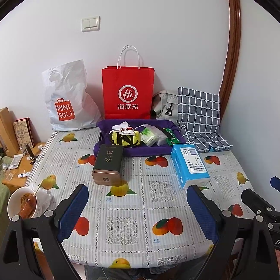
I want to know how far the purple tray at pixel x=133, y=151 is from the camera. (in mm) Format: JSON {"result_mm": 465}
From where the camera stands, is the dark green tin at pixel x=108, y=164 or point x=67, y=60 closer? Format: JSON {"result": "dark green tin at pixel x=108, y=164"}
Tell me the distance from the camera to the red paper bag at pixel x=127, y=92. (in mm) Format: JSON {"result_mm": 566}
